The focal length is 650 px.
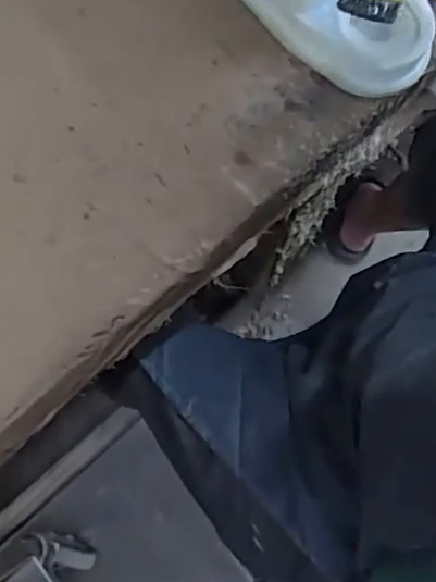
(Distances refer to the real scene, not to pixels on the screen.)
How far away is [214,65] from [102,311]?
0.215 metres

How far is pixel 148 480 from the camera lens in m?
1.101

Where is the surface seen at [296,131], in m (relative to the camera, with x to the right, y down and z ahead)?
(0.061, -0.124, 0.499)

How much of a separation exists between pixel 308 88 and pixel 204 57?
8.7 centimetres

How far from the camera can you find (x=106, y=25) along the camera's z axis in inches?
20.33

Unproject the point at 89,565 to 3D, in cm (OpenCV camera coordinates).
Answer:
(-19.2, 40.5, 100.5)

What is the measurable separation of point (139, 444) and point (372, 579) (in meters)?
0.772

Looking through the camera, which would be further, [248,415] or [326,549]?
[248,415]

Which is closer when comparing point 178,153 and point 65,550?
point 178,153

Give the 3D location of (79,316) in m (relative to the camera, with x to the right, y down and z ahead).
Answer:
(-0.097, 0.017, 0.457)

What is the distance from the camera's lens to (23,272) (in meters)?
0.464

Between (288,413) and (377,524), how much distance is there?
244 millimetres

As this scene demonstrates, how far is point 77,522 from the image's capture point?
1052mm

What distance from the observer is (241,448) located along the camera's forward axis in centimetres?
61.2

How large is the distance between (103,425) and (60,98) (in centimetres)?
59.2

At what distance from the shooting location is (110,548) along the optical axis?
1.058 metres

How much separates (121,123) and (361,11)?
0.207 m

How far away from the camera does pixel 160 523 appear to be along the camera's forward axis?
3.596 feet

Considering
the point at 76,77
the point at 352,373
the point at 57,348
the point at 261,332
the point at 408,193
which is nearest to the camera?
the point at 57,348

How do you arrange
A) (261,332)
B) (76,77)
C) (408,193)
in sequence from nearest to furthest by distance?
(76,77), (408,193), (261,332)

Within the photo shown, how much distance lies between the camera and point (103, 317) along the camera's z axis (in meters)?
0.459

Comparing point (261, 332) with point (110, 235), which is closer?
point (110, 235)

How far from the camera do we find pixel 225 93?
502 mm
